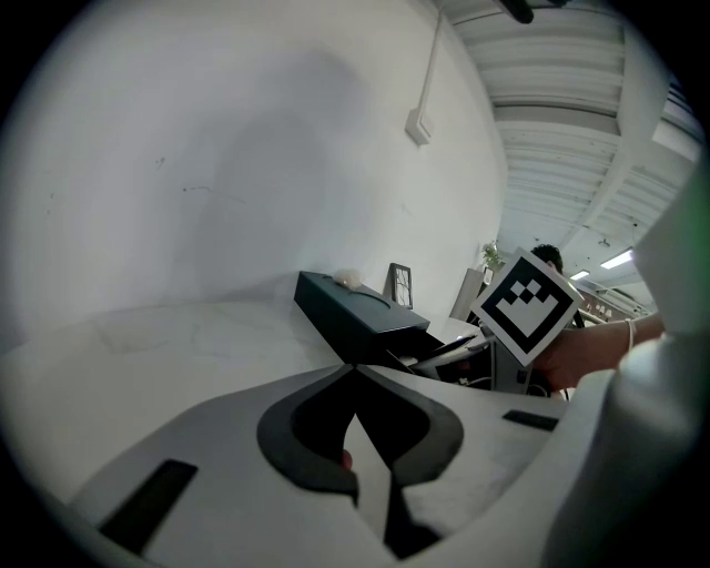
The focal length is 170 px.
Q1. how far away is the point at [465, 156] from the camera in this shot
Report lengths in centimetres. Tell me briefly.
A1. The depth at the point at [465, 156] is 61.9 centimetres.

Q2. What is the depth value of the point at [290, 304] (centimetres)? Use a full sentence.
A2. From where the picture was taken, the point at [290, 304] is about 33.3 centimetres away.

Q3. If you measured straight from the point at [324, 133] to the point at [302, 133] with a ruler, what would you get (centimetres)? Use a full sentence.
A3. The real-world distance between the point at [324, 133] and the point at [302, 133] is approximately 4.8 centimetres.

Q4. Depth estimate for the point at [212, 287], please. Report lengths in centimetres. Use a full sentence.
A4. From where the picture was taken, the point at [212, 287] is about 24.6 centimetres away.

